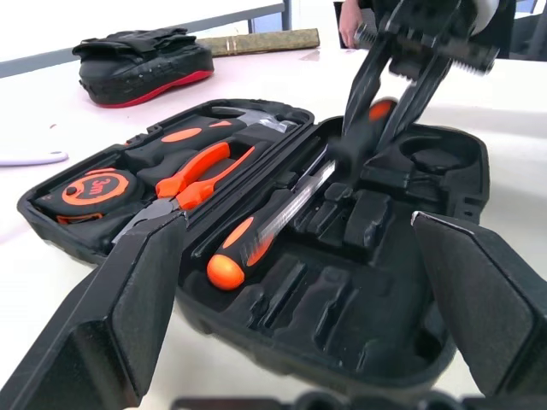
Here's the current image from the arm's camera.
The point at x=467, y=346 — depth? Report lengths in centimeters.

7.5

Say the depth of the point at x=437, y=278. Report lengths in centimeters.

9.0

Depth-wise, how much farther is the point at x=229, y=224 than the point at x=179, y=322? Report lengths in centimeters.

3.3

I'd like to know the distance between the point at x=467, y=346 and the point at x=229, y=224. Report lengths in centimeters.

15.0

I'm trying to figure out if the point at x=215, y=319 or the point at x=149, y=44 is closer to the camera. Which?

point at x=215, y=319

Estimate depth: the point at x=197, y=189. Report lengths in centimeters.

23.0

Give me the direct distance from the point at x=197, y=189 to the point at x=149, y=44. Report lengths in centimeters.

34.6

